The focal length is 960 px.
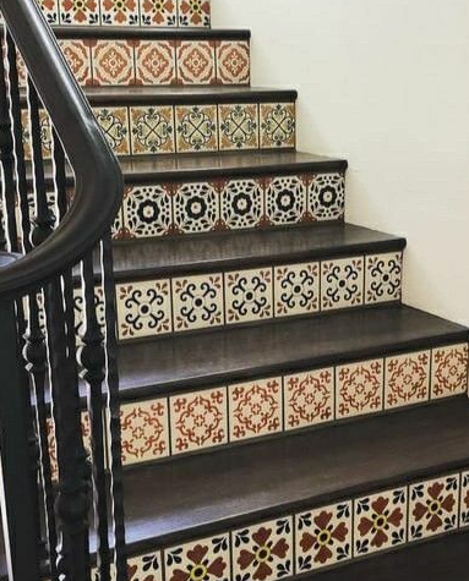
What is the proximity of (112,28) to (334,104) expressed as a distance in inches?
28.6

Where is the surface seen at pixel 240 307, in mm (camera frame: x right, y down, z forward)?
(17, 45, 2494)

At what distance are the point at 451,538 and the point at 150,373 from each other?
2.58 feet

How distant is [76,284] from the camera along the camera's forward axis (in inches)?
91.2

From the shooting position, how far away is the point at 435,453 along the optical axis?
2145mm

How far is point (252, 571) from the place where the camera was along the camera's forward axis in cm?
194

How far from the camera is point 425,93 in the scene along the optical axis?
8.25 ft

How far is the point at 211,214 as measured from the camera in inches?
106

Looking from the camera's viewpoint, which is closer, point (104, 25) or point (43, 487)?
point (43, 487)

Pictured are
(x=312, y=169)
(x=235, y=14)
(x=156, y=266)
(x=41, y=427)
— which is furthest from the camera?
(x=235, y=14)

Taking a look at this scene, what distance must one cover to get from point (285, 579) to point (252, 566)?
9 cm

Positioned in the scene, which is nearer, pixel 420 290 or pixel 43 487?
pixel 43 487

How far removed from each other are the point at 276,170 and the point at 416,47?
0.51m

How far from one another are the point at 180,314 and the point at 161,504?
61 cm

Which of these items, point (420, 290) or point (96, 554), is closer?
point (96, 554)

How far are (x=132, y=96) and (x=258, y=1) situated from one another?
2.14 ft

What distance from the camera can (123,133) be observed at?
2.85 metres

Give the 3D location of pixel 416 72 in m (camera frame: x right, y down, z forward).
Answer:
(0.48, -0.57, 2.54)

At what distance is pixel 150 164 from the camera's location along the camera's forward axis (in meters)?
2.75

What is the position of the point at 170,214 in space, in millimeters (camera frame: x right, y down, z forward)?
(-172, -205, 2653)

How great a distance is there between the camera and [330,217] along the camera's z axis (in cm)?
290

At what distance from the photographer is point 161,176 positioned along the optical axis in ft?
8.55

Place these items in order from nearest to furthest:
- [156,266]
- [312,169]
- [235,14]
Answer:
[156,266]
[312,169]
[235,14]
